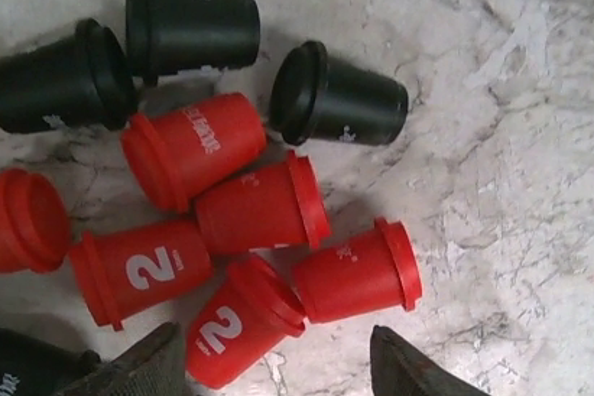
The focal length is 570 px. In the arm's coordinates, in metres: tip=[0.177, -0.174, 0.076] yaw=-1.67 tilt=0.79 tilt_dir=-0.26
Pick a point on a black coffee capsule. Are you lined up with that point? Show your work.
Black coffee capsule: at (327, 99)
Going straight down, the gripper lands at: (243, 309)
Error right in the image ≈ 0.028 m
Error up in the image ≈ 0.070 m
Image right, in the arm's axes = (cos(yaw), sin(yaw)) = (cos(-1.67), sin(-1.67)) = (-0.099, -0.995)
Image up, in the arm's axes = (-sin(yaw), cos(yaw)) = (0.995, -0.099)
Move = error right * image right + error up * image up = 0.028 * (-0.099, -0.995) + 0.070 * (0.995, -0.099) = (0.067, -0.035) m
New position = tip + move = (0.177, -0.174) + (0.067, -0.035) = (0.244, -0.209) m
Length of the move = sqrt(0.067^2 + (-0.035)^2) = 0.076 m
Lined up (within 0.02 m)? 0.076 >= 0.02, so no
